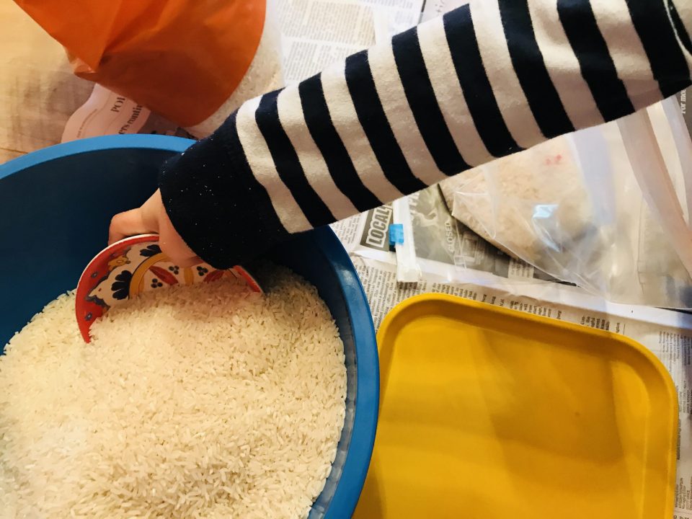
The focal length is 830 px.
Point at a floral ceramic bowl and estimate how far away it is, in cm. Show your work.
Location: (137, 276)
Edges: (78, 287), (242, 267)
Apparent size = √((242 - 78)² + (287 - 267)²) = 165 px
True size ≈ 12.5 cm
Depth = focal length × true size / apparent size = 830 × 12.5 / 165 = 62.9 cm
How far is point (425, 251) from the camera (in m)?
0.746
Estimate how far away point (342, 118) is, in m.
0.513
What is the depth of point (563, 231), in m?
0.726
